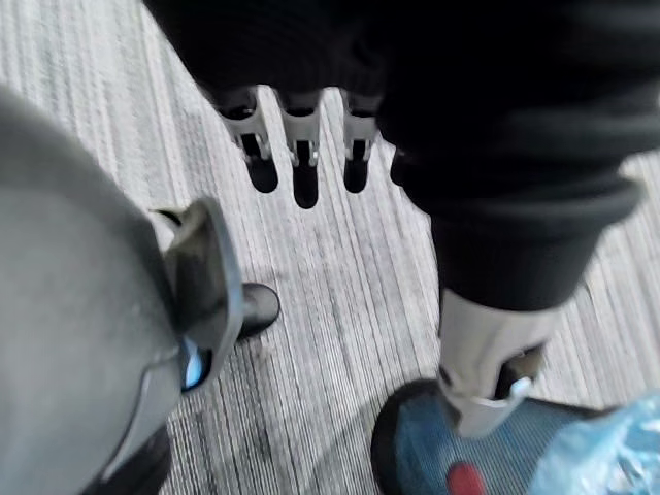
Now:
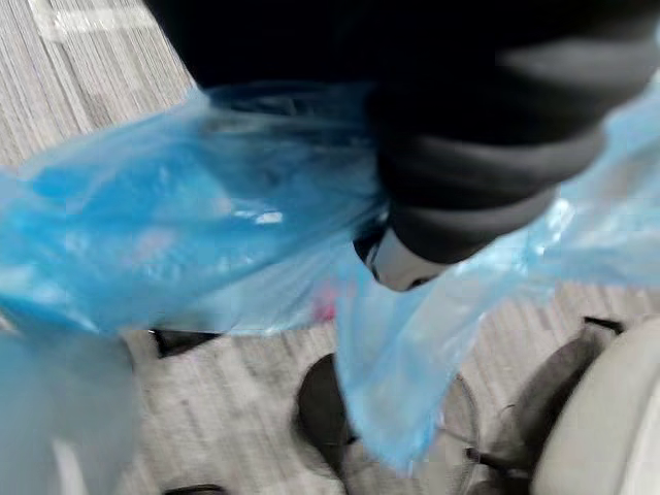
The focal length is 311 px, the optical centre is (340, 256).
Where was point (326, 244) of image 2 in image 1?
out of view
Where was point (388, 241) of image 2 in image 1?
moved
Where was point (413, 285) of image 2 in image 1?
on the gripper
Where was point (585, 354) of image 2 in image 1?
out of view
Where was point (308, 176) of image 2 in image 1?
out of view
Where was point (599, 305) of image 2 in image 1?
out of view
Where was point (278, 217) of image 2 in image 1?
out of view
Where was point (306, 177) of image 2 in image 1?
out of view
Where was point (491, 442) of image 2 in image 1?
out of view
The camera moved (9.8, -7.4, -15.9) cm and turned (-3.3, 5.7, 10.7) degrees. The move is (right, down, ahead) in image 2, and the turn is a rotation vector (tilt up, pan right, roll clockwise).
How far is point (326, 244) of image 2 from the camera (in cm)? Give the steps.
Same point in image 1: out of view, so can't triangulate
Estimated depth ≈ 10.8 cm
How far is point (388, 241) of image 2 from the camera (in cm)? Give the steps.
Same point in image 1: it moved, so can't triangulate
Estimated depth ≈ 8.9 cm
